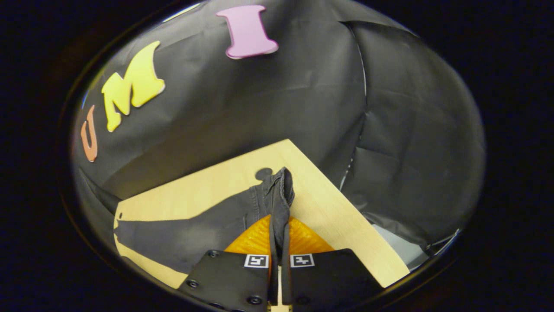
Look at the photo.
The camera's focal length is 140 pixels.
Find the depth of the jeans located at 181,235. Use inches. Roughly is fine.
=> About 9 in from the camera.
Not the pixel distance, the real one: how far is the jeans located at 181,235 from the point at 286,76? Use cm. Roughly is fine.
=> About 63 cm.
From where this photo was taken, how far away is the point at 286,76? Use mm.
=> Somewhere near 409 mm.
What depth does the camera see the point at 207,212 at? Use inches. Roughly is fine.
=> The camera is 11 in from the point at 207,212.
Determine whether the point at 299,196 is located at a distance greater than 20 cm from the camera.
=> Yes
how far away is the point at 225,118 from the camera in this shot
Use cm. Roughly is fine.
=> Maybe 42 cm.
